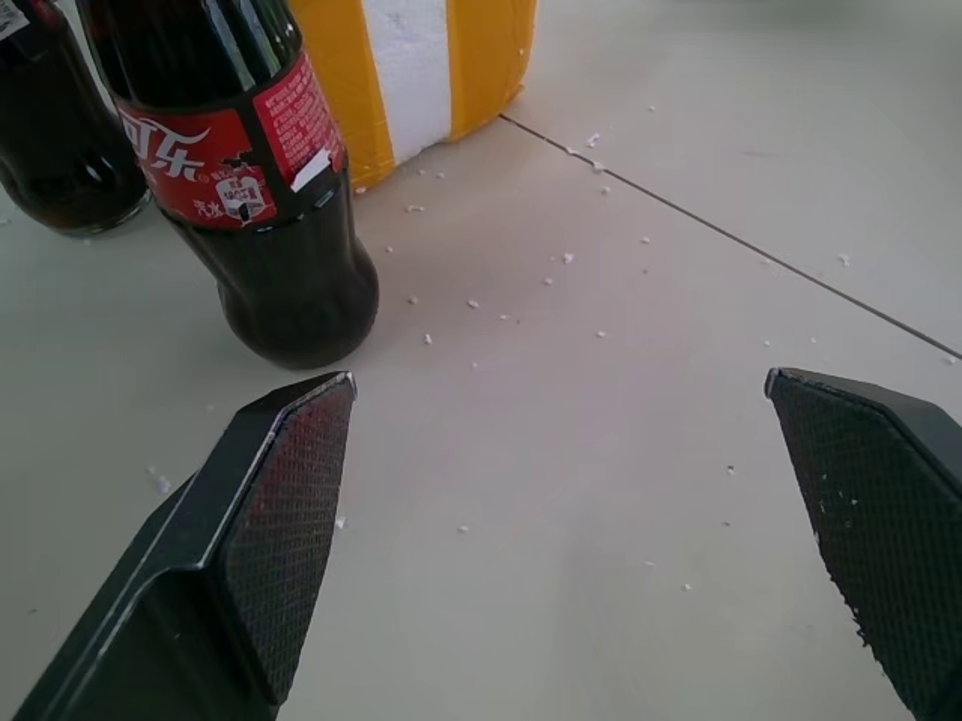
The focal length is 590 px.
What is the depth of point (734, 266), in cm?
27.0
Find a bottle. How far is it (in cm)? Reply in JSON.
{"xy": [229, 123], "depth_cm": 14.6}
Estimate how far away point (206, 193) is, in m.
0.158
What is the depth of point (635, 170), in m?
0.302
